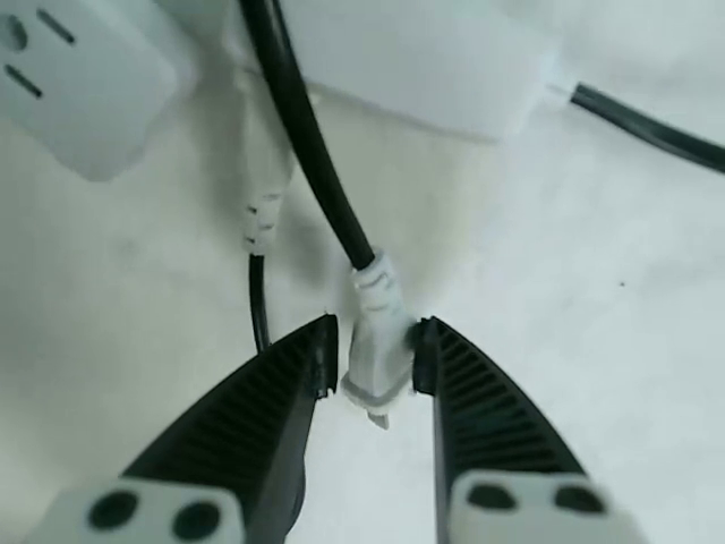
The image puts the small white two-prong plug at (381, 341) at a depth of 12.6 cm.
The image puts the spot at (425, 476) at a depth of 16.1 cm.
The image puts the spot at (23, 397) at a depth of 15.1 cm.
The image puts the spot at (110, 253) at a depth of 12.7 cm.
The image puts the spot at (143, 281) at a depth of 13.1 cm.
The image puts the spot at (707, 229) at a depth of 11.9 cm.
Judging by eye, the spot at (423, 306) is 13.1 cm from the camera.
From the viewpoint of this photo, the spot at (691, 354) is 13.5 cm away.
